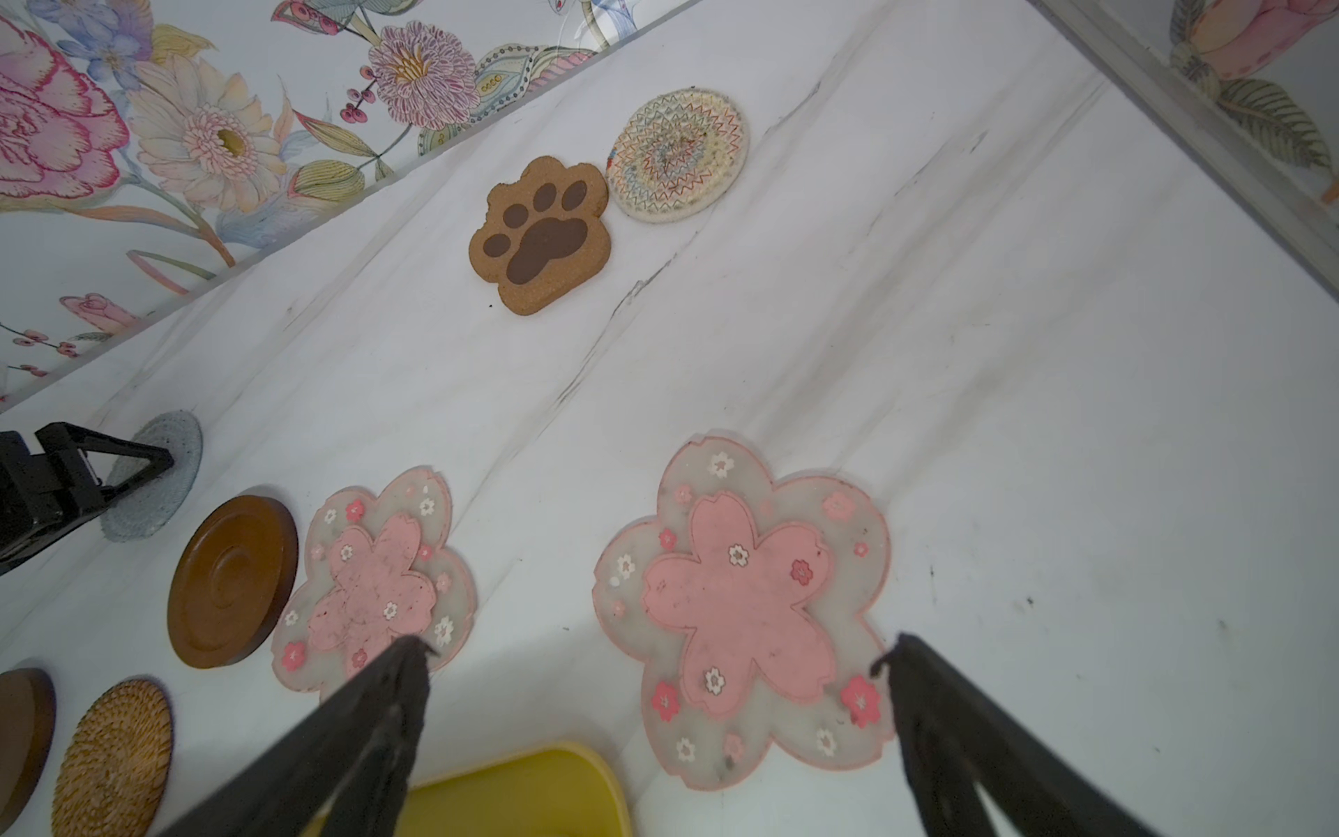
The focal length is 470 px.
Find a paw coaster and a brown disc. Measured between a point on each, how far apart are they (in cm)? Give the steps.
Paw coaster: pixel (541, 242), depth ≈ 34.6 cm
Brown disc: pixel (239, 559), depth ≈ 34.2 cm
Gap across the image ≈ 31.0 cm
Depth gap = 34.6 − 34.2 = 0.4 cm
Straight-line distance = √(gap across the image² + depth gap²) = √(31.0² + 0.4²) = 31.0 cm
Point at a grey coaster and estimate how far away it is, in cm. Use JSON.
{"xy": [150, 503], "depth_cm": 39.6}
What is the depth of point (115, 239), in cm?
45.8
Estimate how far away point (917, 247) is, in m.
0.26
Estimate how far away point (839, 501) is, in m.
0.23
